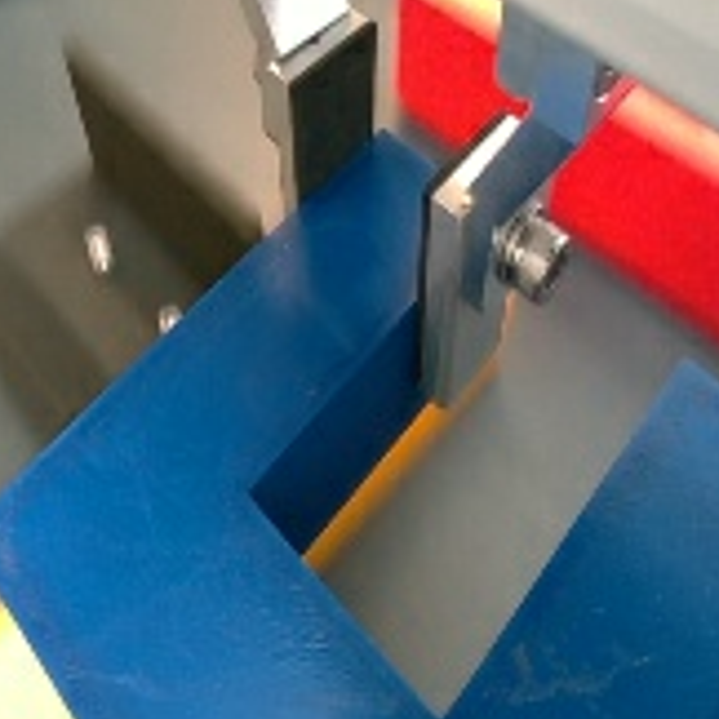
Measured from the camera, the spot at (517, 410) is 266 mm away.
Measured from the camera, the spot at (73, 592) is 112 mm away.
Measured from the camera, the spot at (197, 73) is 371 mm away.
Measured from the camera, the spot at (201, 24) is 393 mm away.
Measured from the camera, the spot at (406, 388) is 153 mm away.
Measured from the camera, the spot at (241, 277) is 147 mm away.
